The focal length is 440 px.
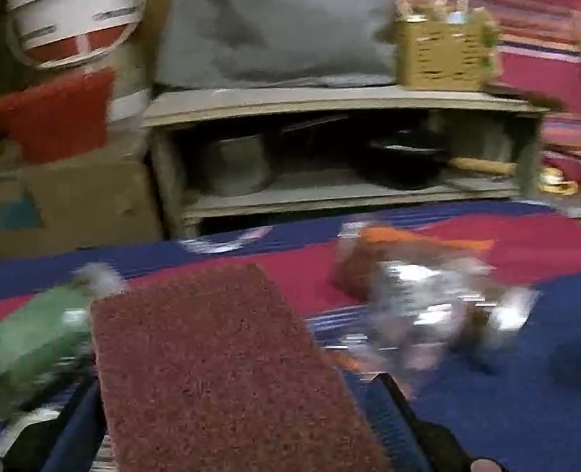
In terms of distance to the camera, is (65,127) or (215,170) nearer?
(65,127)

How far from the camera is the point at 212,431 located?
9.2cm

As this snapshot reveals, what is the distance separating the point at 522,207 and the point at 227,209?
53.3 centimetres

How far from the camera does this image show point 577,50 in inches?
42.93

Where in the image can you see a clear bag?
(427, 302)

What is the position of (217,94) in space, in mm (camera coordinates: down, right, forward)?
(-268, -131, 788)

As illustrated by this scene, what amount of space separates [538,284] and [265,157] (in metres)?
0.62

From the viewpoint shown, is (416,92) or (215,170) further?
(215,170)

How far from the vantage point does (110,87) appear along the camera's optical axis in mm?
673

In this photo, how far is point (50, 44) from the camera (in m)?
0.71

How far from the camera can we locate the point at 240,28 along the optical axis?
2.468 ft

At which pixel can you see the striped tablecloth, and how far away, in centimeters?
[555,409], 21.9 centimeters

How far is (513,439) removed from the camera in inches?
8.11

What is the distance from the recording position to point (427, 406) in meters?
0.23

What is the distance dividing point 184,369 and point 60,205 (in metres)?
0.59

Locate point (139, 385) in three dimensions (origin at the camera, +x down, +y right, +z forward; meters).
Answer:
(0.037, -0.037, 0.100)

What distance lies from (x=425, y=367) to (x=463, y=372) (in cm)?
2.9

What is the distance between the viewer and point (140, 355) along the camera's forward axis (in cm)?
10.7

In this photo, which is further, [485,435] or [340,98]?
[340,98]
